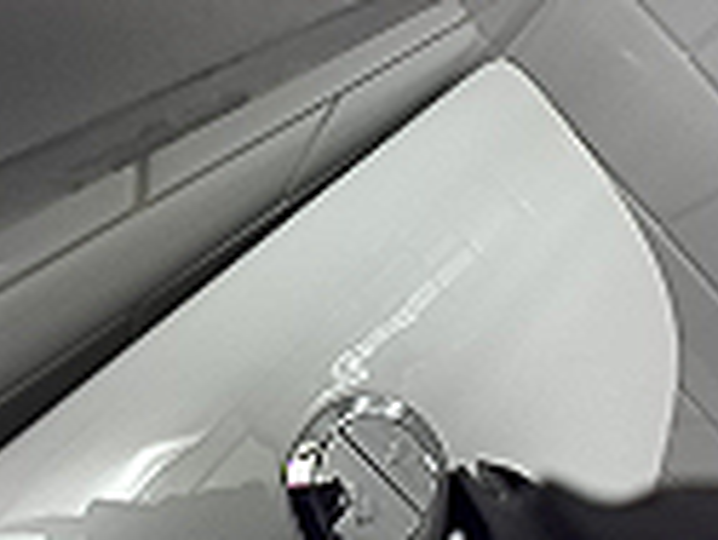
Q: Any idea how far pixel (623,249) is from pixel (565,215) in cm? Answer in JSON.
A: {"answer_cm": 4}
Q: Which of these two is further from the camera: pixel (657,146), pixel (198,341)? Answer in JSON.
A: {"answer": "pixel (657,146)"}
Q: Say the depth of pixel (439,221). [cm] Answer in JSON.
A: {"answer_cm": 23}
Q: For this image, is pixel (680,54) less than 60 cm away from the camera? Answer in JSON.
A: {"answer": true}
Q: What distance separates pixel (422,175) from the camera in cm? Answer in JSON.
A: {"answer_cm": 24}
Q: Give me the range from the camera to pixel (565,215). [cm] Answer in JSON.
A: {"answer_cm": 26}
